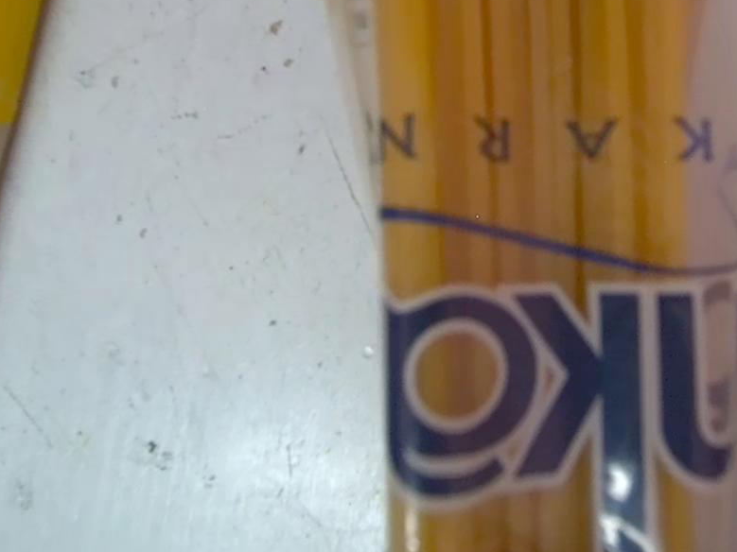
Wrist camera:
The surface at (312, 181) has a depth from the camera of 6.6 inches.
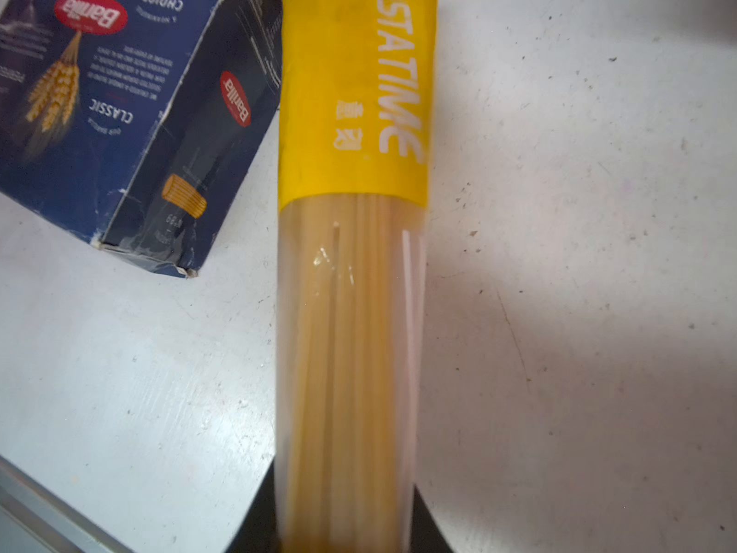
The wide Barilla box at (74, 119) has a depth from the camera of 5.4 inches.
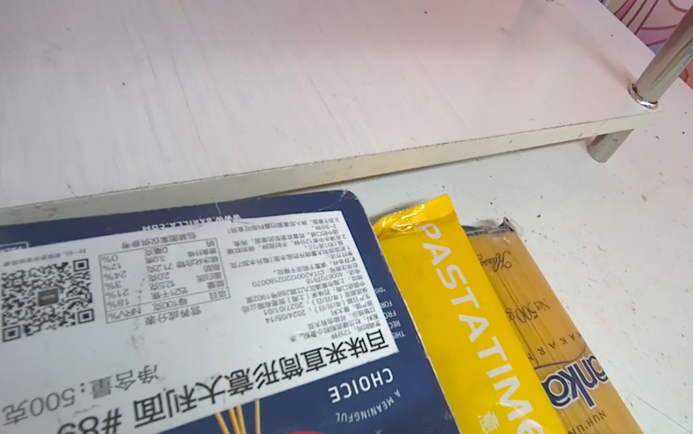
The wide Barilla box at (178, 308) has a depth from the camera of 5.7 inches.
